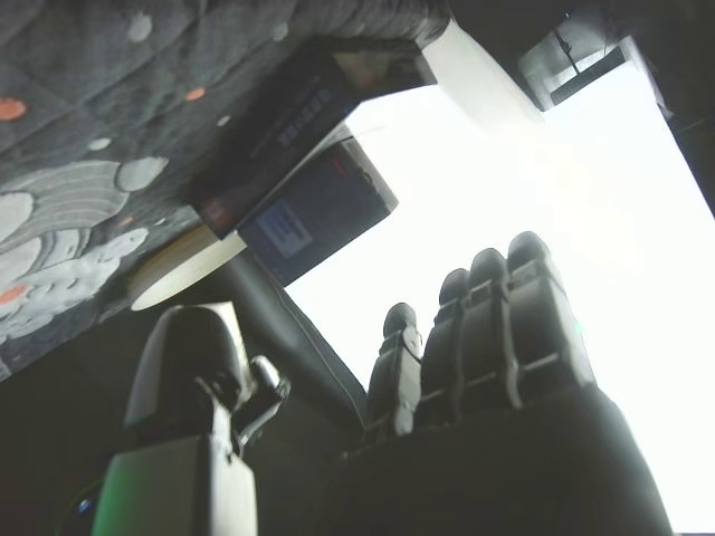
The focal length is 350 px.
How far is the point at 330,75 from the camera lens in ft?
0.503

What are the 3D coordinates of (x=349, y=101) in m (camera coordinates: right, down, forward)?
(-0.014, -0.076, 0.155)

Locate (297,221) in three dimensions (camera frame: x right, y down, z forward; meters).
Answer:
(-0.054, -0.032, 0.230)

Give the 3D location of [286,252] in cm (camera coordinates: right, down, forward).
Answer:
(-6.4, -1.3, 24.1)

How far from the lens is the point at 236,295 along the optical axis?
0.693 meters

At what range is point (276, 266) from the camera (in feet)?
0.811

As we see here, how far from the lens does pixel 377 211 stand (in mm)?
218

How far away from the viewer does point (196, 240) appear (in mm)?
289

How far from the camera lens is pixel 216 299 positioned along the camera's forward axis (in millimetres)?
688

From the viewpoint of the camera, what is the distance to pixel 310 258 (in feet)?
0.787

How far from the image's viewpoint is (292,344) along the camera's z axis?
27.50 inches

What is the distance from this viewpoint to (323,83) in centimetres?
15.6
